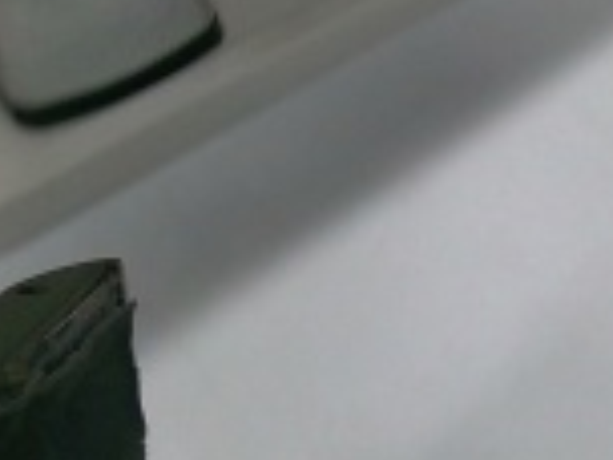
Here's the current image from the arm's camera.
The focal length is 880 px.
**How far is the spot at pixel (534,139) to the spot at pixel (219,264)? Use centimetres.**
7.7 centimetres.

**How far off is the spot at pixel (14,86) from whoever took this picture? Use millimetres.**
192 millimetres.

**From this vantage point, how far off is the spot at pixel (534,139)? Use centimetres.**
20.1 centimetres.

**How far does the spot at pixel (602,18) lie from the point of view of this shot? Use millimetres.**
223 millimetres.

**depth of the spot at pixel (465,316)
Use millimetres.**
174 millimetres.

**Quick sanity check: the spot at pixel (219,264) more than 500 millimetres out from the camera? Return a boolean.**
False

